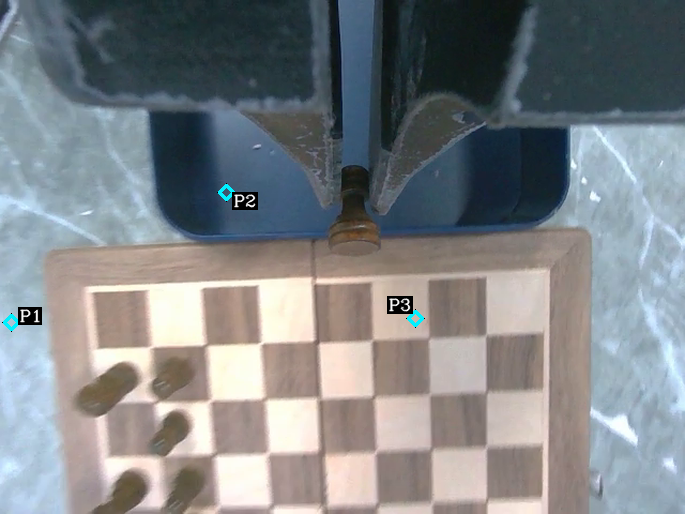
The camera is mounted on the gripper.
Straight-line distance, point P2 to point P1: 153mm.
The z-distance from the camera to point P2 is 257mm.
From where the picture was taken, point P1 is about 268mm away.
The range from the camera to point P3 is 242mm.
